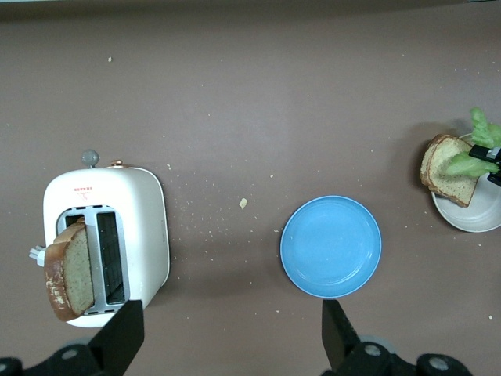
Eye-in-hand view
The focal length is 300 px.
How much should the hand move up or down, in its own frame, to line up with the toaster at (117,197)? up: 32 mm
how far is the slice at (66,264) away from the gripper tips 281 mm
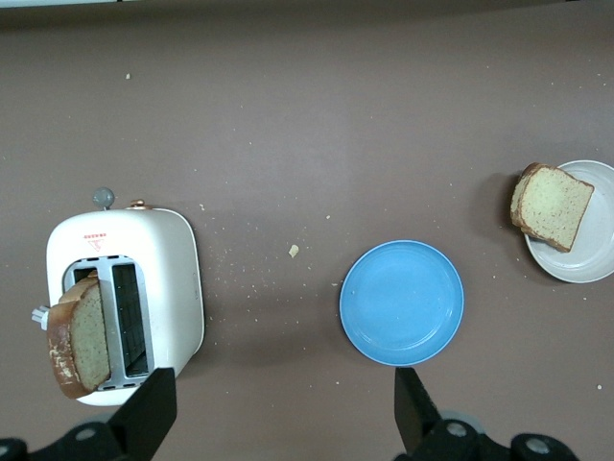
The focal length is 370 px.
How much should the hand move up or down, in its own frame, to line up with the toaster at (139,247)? up: 27 mm
